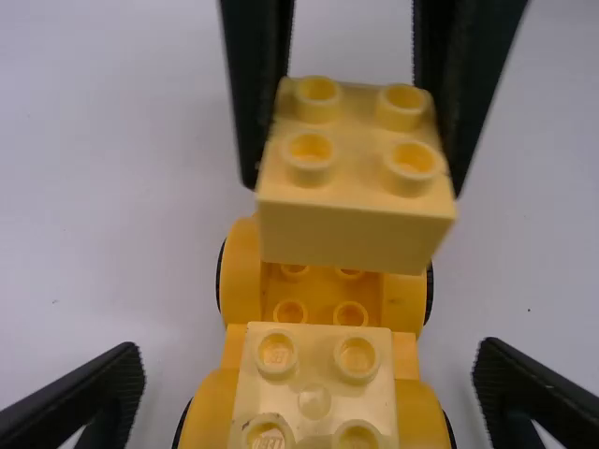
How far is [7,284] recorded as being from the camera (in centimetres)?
13.5

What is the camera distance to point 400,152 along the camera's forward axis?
0.066m

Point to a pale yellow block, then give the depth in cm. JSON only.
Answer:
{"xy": [315, 375], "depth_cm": 7.5}

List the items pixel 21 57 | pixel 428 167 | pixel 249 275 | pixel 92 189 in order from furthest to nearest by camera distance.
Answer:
pixel 21 57 > pixel 92 189 > pixel 249 275 > pixel 428 167

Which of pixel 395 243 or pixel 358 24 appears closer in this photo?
pixel 395 243

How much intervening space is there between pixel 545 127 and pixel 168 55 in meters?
0.219

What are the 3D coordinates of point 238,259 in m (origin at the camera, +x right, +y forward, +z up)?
(-0.019, 0.102, -0.009)

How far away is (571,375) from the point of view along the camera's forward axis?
0.361 feet

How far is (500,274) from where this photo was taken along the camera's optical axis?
0.131 meters

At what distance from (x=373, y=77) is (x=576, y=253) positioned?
0.135 metres

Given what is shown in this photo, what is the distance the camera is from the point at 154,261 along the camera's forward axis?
0.139 m

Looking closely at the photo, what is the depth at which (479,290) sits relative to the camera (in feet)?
0.419

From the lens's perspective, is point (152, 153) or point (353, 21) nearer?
point (152, 153)

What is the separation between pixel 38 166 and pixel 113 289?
0.286 ft

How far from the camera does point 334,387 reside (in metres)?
0.074

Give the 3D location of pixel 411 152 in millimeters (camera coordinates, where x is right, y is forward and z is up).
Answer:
(19, 66, 14)

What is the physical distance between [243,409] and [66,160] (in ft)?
0.525

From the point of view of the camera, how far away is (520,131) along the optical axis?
177mm
